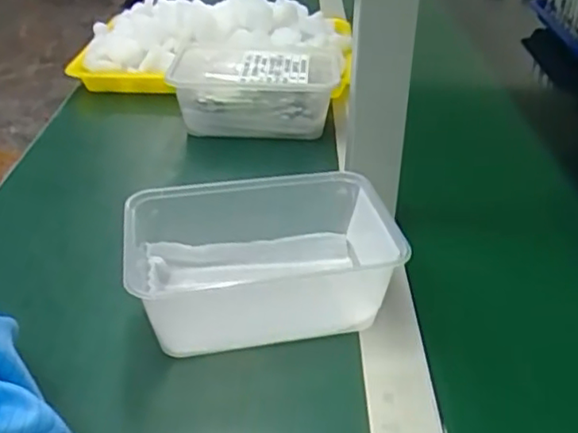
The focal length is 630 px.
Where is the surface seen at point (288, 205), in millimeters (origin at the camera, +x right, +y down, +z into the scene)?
(0, -8, 457)

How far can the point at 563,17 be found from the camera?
995mm

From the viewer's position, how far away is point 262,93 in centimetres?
60.0

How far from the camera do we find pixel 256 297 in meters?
0.36

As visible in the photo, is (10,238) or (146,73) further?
(146,73)

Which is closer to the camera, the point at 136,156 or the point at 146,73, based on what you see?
the point at 136,156

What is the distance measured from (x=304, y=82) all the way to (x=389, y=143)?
0.585 ft

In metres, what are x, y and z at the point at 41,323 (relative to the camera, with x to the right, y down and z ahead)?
(-0.159, 0.069, 0.414)

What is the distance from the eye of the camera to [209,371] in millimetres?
395

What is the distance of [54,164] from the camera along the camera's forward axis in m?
0.59

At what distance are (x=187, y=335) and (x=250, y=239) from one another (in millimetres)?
105

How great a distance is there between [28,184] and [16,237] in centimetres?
6.9

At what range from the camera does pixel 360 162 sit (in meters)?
0.51

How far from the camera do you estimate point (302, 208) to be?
46.1 centimetres

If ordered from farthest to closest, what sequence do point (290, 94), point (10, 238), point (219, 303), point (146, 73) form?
point (146, 73)
point (290, 94)
point (10, 238)
point (219, 303)

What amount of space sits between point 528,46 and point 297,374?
902 millimetres

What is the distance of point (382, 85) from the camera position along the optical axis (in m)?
0.36

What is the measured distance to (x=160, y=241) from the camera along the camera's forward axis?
0.45 meters

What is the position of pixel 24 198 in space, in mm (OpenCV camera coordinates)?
(-221, -15, 534)

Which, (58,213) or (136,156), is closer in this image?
(58,213)

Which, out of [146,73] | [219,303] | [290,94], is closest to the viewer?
[219,303]

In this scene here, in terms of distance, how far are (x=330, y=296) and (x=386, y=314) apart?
5.8 centimetres

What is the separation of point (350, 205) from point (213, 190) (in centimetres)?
10.2
